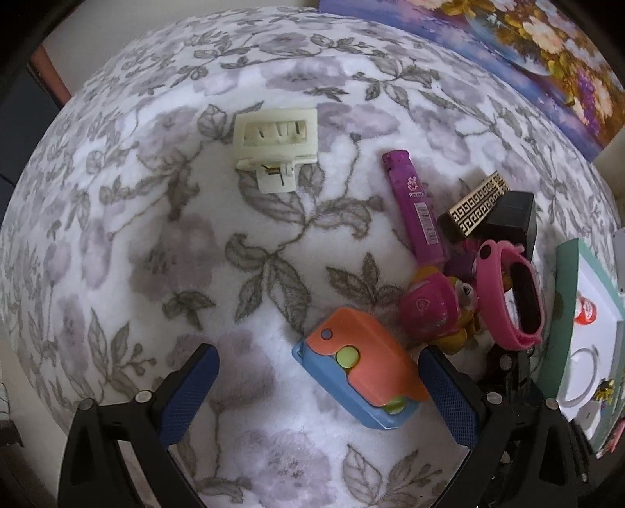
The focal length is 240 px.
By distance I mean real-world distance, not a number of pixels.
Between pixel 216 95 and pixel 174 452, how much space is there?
288 mm

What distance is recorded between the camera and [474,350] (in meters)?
0.128

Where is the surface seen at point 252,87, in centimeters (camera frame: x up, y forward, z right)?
(16.8, 16.1, -5.7)

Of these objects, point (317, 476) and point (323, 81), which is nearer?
point (317, 476)

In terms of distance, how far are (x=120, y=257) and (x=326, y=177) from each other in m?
0.156

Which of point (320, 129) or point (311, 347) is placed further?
point (320, 129)

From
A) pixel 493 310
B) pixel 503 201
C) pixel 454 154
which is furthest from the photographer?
pixel 454 154

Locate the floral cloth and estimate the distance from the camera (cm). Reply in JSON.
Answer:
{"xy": [156, 242], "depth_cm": 13.3}

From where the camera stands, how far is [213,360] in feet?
0.343

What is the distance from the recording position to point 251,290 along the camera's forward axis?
130mm

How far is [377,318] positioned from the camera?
5.12 inches

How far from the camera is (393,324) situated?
0.426 ft

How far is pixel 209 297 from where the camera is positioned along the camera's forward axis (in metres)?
0.129

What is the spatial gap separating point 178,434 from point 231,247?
104 millimetres

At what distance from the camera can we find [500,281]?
0.090 metres

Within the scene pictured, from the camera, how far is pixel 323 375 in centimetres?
10.7

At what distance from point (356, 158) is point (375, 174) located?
0.018 meters

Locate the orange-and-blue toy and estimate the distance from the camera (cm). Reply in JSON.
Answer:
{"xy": [358, 383], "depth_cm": 10.5}

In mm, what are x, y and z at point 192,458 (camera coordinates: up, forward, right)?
(-120, 107, -81)
